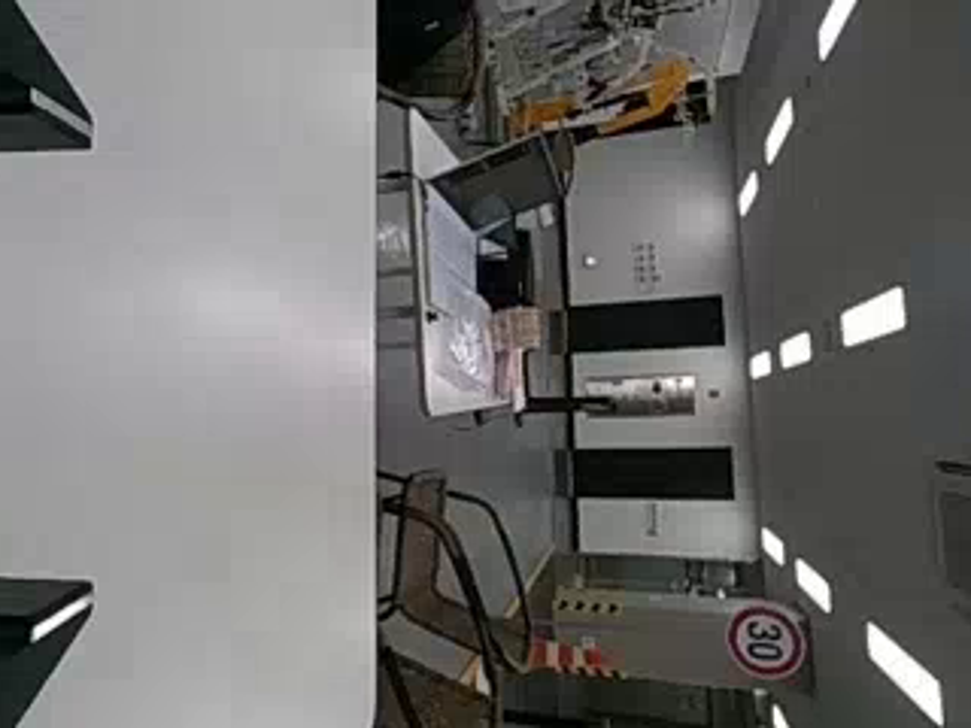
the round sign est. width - 0.45 m
